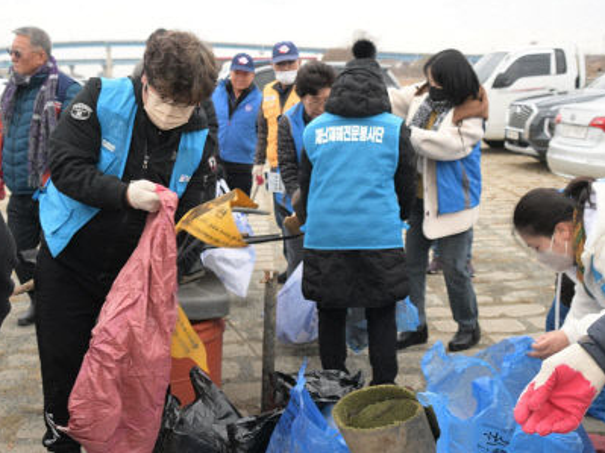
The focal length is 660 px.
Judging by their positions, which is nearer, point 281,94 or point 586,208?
point 586,208

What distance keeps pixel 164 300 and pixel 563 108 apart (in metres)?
6.88

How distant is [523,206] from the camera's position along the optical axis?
288 cm

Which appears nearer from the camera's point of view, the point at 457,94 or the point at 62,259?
the point at 62,259

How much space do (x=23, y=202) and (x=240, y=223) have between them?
168 centimetres

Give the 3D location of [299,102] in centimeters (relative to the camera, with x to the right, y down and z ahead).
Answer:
(-2, -99, 519)

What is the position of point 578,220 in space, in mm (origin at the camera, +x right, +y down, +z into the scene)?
(1143, -27, 2729)

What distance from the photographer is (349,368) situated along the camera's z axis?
4.15 metres

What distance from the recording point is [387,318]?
3.46 meters

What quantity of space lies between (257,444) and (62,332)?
3.14 ft

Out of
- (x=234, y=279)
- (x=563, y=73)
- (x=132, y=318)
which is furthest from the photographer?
(x=563, y=73)

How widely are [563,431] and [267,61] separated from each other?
38.2 feet

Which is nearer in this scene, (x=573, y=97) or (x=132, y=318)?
(x=132, y=318)

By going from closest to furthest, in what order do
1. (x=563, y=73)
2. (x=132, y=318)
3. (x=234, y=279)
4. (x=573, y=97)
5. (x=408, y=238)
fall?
(x=132, y=318)
(x=234, y=279)
(x=408, y=238)
(x=573, y=97)
(x=563, y=73)

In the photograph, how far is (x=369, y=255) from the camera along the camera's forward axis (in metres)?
3.28

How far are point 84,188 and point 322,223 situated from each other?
120 cm

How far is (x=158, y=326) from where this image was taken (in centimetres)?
262

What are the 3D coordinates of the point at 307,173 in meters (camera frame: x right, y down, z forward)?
(0.02, -0.29, 3.55)

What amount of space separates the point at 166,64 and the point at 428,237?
2207mm

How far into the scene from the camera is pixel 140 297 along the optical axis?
255 cm

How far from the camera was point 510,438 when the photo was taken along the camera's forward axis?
93.9 inches

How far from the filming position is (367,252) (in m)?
3.28

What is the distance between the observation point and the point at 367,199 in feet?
10.7
